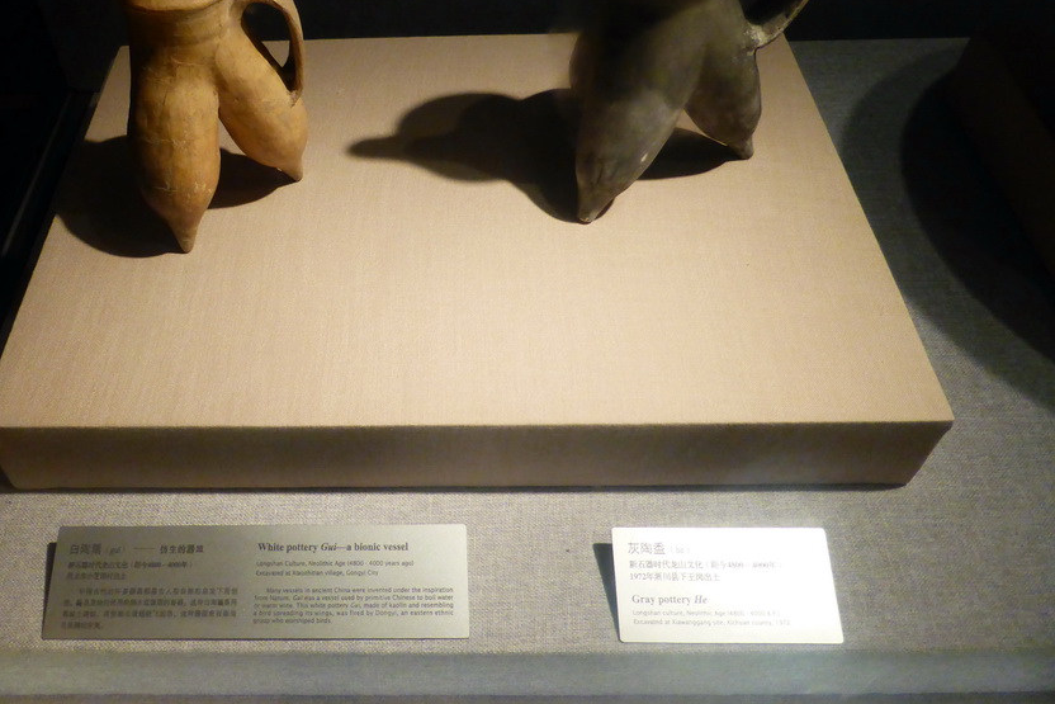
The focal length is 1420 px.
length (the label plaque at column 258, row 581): 22.6 cm
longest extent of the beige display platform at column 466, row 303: 50.8 cm
